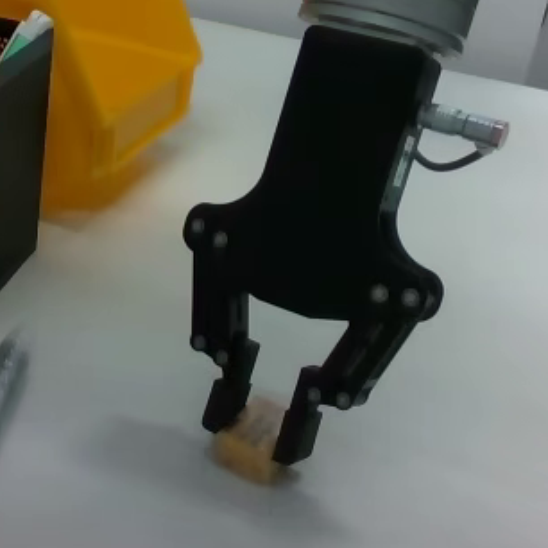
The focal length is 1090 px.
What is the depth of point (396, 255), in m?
0.33
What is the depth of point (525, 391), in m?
0.46
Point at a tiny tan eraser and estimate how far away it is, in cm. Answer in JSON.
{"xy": [244, 448], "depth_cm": 37.8}
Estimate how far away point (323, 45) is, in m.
0.32
